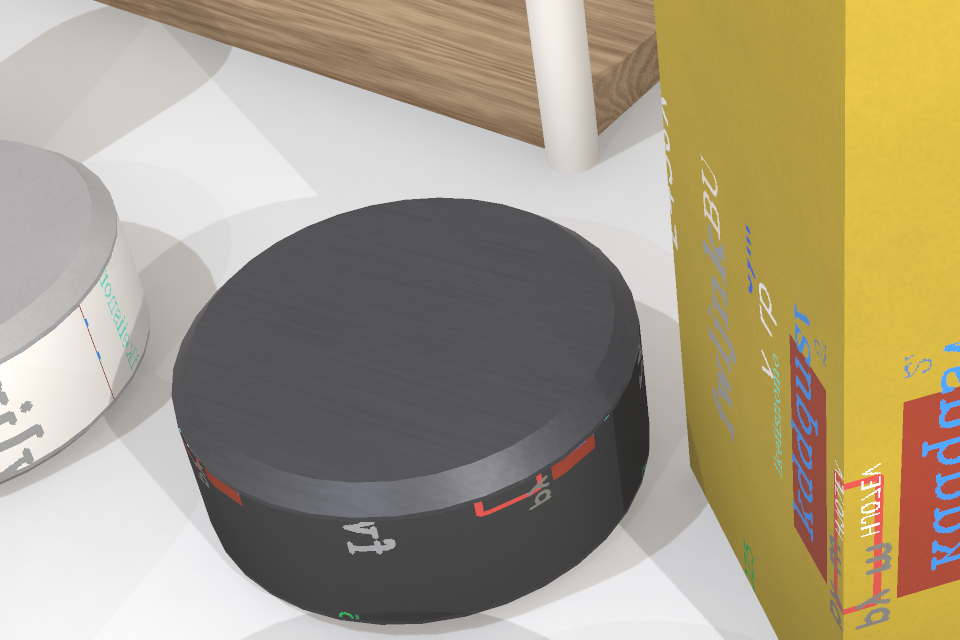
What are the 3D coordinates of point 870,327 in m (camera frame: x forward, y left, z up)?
(0.208, -0.048, -0.001)

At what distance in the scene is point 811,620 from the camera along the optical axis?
0.260 metres

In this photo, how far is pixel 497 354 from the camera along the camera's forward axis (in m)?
0.297

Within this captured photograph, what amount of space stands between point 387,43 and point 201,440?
15.9 centimetres

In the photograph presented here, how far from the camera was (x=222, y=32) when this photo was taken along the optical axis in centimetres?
45.9

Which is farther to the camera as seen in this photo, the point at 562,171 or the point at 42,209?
the point at 562,171

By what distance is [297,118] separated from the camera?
1.406 feet

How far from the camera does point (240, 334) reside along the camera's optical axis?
310mm

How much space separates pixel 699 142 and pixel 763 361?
0.033 metres

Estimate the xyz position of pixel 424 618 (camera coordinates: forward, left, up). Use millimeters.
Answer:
(292, 9, -51)

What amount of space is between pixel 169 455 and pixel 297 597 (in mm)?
56

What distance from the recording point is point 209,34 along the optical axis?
1.522 feet

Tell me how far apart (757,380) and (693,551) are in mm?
59

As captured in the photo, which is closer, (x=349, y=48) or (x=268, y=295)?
(x=268, y=295)

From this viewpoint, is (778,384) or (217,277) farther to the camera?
(217,277)

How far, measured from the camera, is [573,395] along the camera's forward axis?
286mm

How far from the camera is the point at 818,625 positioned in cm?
25.7
